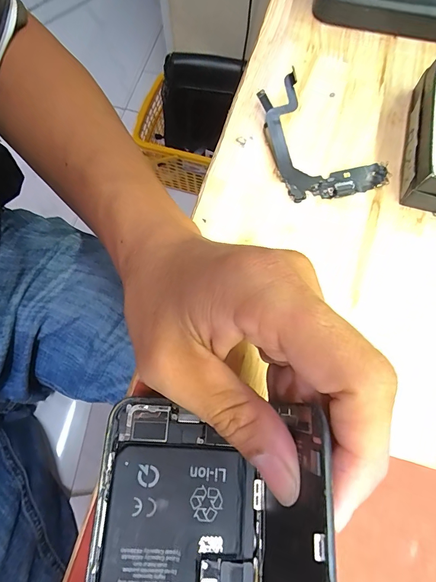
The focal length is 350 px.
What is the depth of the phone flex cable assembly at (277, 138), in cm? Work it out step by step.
Opposite edges: (259, 90), (356, 193)
True span ≈ 9.2 cm
Span in pixels = sqrt((356 - 259)^2 + (193 - 90)^2) = 141 px
Distance from the camera = focal length * true span / span in pixels = 350 * 9.2 / 141 = 22.8 cm
